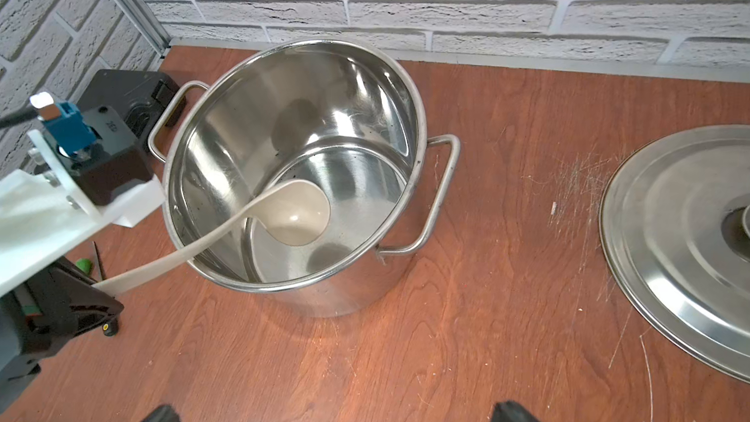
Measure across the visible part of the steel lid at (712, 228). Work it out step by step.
Real span ≈ 25.0 cm
Endpoints: (712, 127), (712, 365)
Span in pixels = 365 - 127 = 238 px
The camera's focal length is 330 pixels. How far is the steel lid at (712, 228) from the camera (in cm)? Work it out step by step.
Distance from the camera = focal length × real span / span in pixels = 330 × 25.0 / 238 = 34.7 cm
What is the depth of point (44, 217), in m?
0.150
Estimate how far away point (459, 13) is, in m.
0.477
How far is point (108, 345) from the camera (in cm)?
46.9
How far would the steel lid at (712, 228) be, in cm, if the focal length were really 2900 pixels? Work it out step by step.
Distance from the camera = focal length × real span / span in pixels = 2900 × 25.0 / 238 = 304.6 cm
